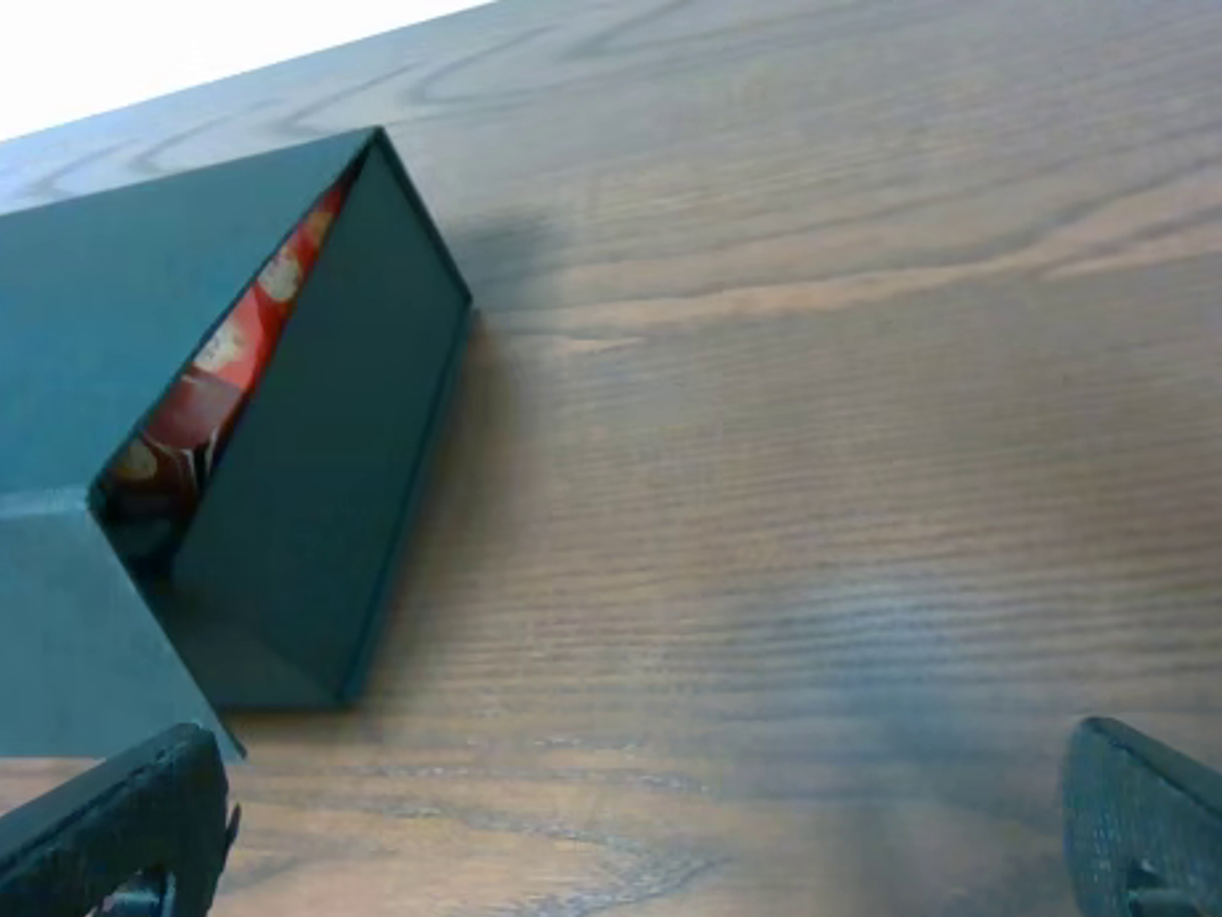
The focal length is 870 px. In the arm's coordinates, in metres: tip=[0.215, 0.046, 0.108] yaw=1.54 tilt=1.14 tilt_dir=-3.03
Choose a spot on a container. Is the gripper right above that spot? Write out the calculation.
Container: at (333, 455)
Spot straight below the gripper: below the picture
Gap right in the picture ≈ -0.117 m
Gap up in the picture ≈ 0.137 m
Picture right, in the arm's axes = (cos(yaw), sin(yaw)) = (cos(1.54), sin(1.54)) = (0.031, 1.000)
Picture up, in the arm's axes = (-sin(yaw), cos(yaw)) = (-1.000, 0.031)
Move = gap right * picture right + gap up * picture up = -0.117 * (0.031, 1.000) + 0.137 * (-1.000, 0.031) = (-0.141, -0.113) m
New position = tip + move = (0.215, 0.046) + (-0.141, -0.113) = (0.074, -0.067) m
Distance to move = sqrt((-0.141)^2 + (-0.113)^2) = 0.181 m
Lined up (within 0.02 m)? 0.181 >= 0.02, so no
